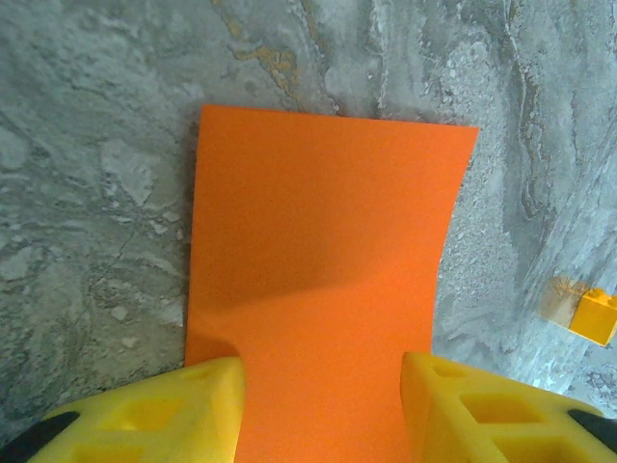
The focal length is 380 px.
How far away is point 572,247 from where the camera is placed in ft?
0.895

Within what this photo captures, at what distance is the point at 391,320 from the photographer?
0.130 meters

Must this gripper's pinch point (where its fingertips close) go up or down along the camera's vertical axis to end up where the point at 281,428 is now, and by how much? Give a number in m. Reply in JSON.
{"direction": "down", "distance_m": 0.023}

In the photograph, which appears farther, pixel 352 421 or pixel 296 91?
pixel 352 421

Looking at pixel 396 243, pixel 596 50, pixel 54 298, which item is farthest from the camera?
pixel 596 50

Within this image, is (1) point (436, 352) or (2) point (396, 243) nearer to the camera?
(2) point (396, 243)

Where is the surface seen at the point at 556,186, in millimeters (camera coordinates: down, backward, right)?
(-25, -205, 133)

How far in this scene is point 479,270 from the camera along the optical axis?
17.2 centimetres

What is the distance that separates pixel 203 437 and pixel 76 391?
2.5 centimetres

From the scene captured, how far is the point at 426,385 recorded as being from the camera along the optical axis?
0.238ft

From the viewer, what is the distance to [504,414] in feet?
0.229

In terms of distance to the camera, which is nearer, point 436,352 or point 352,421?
point 352,421

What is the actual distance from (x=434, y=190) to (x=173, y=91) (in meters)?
0.085

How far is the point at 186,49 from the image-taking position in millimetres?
61

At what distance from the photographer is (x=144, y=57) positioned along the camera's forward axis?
5.7cm

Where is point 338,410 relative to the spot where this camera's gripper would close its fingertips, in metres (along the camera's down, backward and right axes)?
(0.025, -0.034, 0.007)

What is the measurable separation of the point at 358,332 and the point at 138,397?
0.067 m

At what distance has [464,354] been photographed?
0.648 ft

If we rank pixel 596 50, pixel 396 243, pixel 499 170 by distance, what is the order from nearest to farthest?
pixel 396 243
pixel 499 170
pixel 596 50

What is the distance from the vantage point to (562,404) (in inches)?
2.50

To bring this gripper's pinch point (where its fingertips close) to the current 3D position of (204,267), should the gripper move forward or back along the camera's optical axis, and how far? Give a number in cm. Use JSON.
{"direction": "back", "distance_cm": 1.7}

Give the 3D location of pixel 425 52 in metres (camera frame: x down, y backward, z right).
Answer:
(-0.047, -0.099, 0.030)

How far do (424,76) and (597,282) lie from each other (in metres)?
0.410

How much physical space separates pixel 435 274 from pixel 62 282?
0.115 m

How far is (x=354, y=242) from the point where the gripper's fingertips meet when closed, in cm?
3.5

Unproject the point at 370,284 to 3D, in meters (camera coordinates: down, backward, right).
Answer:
(0.016, -0.114, 0.017)

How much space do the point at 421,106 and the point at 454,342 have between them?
0.406 ft
